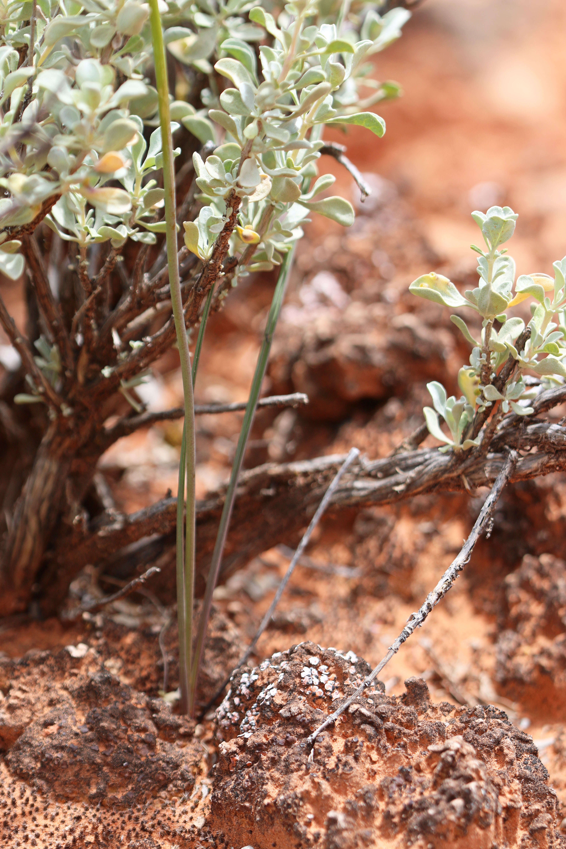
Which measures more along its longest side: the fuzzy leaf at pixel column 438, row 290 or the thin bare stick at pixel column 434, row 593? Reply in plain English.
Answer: Taking the fuzzy leaf at pixel column 438, row 290 and the thin bare stick at pixel column 434, row 593 at their real sizes, the bigger is the thin bare stick.
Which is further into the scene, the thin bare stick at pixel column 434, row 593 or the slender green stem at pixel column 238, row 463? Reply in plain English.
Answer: Comparing how far the thin bare stick at pixel column 434, row 593 and the slender green stem at pixel column 238, row 463 are from the camera, the farther is the slender green stem.
